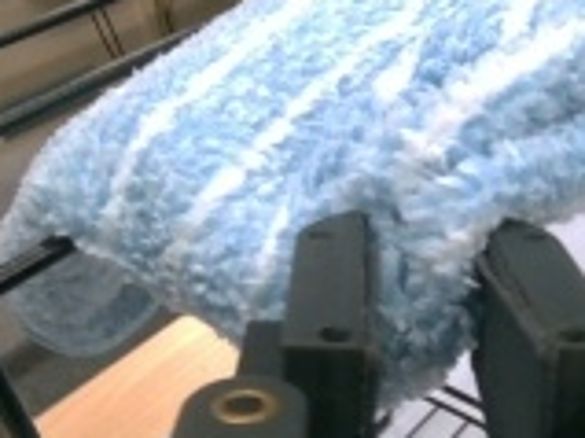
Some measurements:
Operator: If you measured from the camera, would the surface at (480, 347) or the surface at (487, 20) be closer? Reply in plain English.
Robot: Should be the surface at (480, 347).
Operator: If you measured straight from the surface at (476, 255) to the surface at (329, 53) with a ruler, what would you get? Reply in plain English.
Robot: Roughly 41 mm in a straight line.
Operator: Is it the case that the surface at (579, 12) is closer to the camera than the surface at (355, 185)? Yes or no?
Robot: No.
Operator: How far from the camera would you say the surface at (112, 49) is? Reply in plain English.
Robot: Roughly 1549 mm from the viewpoint.
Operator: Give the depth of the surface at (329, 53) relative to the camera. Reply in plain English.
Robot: Depth: 122 mm.
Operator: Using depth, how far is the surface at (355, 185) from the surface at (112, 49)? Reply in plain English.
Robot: Just about 1520 mm.
